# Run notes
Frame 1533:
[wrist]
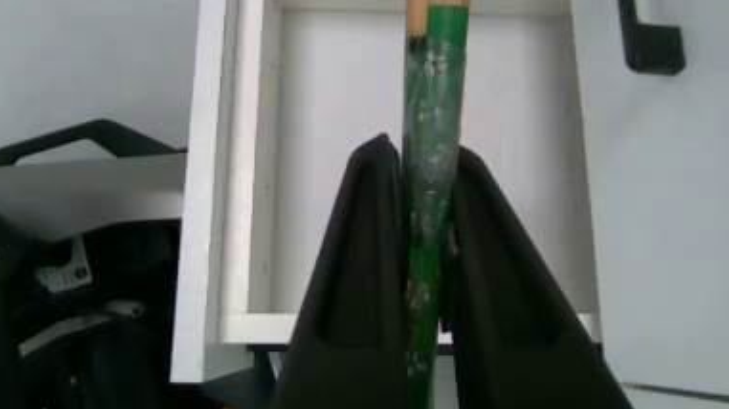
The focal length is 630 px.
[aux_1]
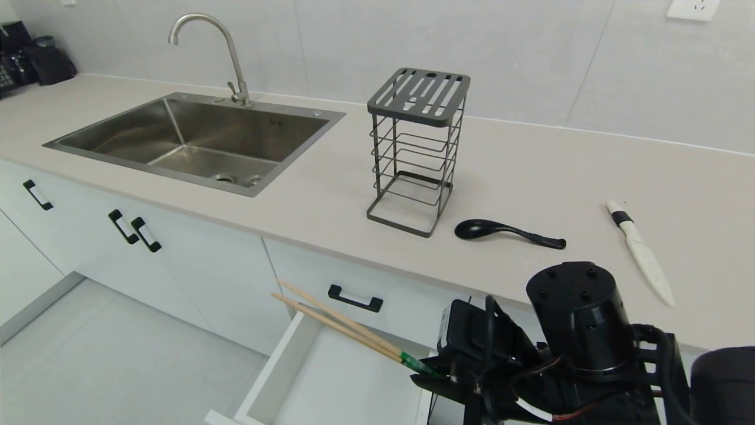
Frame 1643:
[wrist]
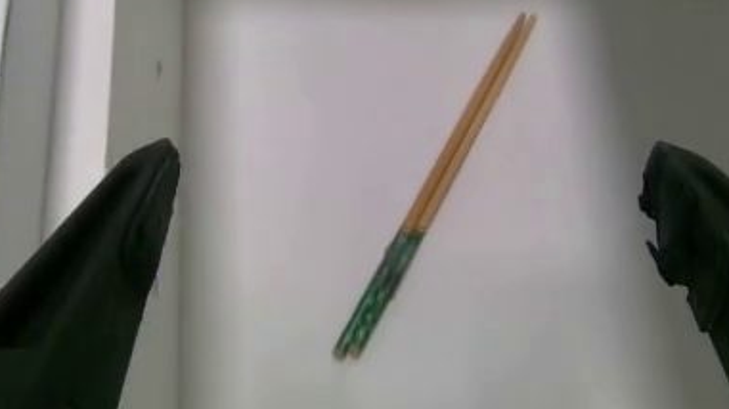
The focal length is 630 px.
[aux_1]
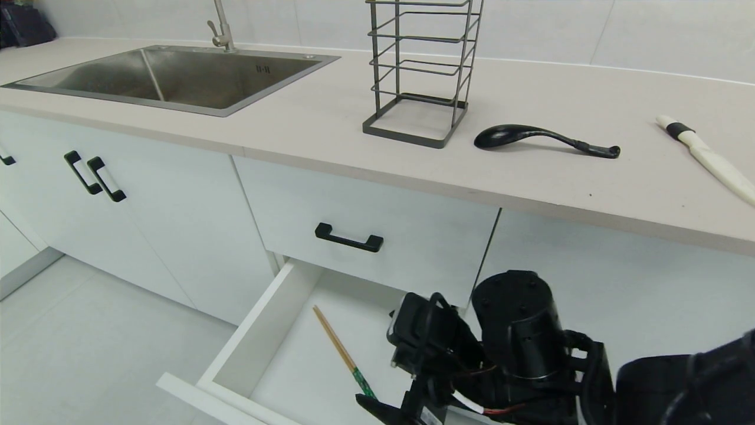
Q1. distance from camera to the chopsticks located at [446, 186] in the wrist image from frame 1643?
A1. Its depth is about 34.8 centimeters.

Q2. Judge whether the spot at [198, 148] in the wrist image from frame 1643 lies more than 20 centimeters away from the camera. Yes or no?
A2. yes

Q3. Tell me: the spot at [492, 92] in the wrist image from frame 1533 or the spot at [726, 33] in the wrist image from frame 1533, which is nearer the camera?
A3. Looks like the spot at [726, 33] in the wrist image from frame 1533.

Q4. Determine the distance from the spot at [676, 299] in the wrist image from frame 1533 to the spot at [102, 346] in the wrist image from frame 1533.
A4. It comes to 60.2 centimeters.

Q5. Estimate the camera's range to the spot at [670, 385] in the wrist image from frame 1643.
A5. That's 33.0 centimeters.

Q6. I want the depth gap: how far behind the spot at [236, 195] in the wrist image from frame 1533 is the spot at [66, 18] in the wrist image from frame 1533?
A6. I'd say 60.6 centimeters.

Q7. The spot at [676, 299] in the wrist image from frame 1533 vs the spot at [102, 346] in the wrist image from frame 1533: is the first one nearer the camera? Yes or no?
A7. yes

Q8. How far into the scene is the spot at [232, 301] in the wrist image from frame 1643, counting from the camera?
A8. It's roughly 32.6 centimeters from the lens.

